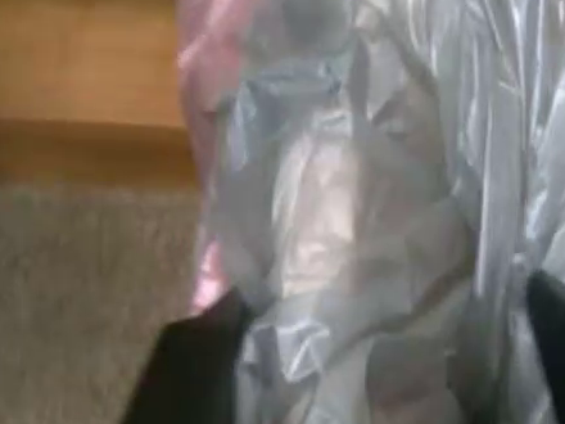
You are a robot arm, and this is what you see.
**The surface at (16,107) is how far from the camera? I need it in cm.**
around 41.3 centimetres

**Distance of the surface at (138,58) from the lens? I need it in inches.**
around 16.5 inches

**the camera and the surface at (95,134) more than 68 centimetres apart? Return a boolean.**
false

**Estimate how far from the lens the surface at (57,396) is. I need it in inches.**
around 15.5 inches

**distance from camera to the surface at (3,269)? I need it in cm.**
around 43.3 centimetres

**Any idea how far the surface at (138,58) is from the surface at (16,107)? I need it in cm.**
around 7.8 centimetres

